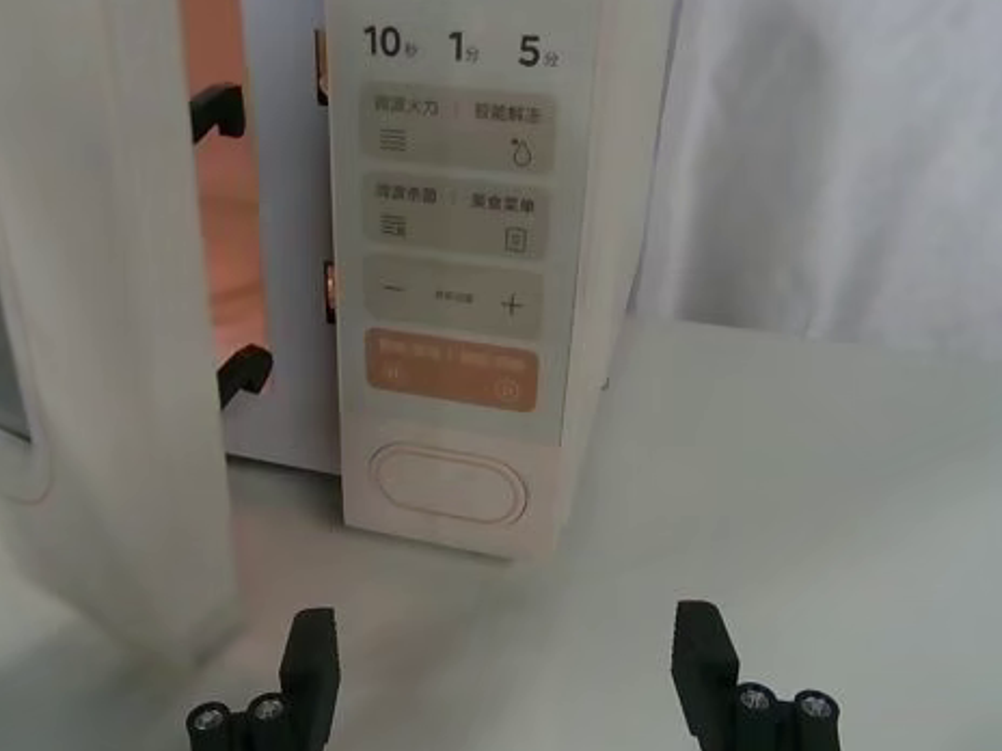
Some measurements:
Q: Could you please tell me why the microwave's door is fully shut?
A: The microwave's door is actually open, not shut.
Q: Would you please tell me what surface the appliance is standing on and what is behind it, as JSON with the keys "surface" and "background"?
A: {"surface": "plain, pale tabletop", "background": "white, fabric-like hanging"}
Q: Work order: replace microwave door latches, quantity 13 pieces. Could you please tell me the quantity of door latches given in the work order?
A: 13 pieces
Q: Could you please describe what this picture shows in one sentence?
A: A white microwave with its door open stands on a pale surface, its control panel facing the camera, with the black jaws of a gripper at the bottom of the view.
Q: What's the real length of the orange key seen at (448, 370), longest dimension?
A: 58 millimeters
